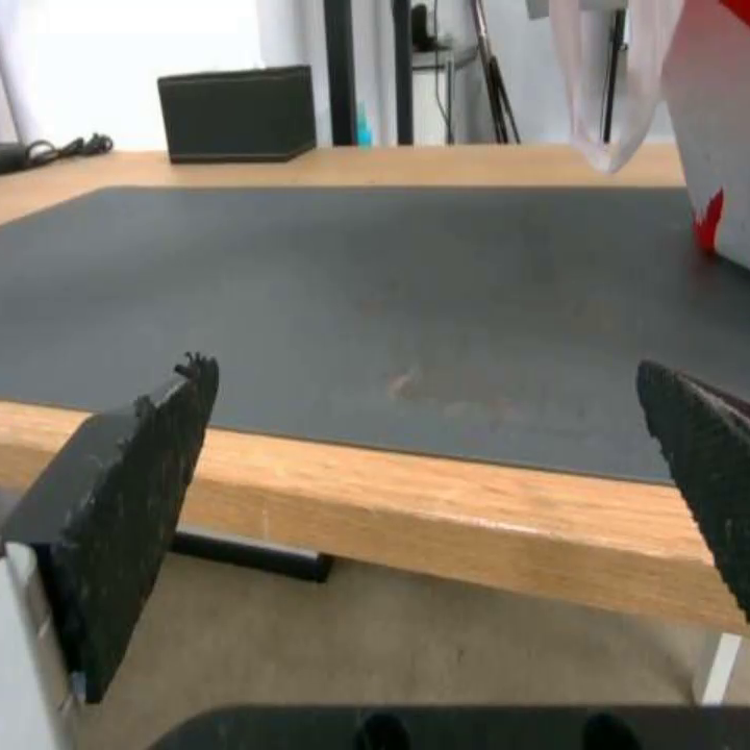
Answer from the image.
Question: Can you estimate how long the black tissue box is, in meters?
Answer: Approx. 0.222 m

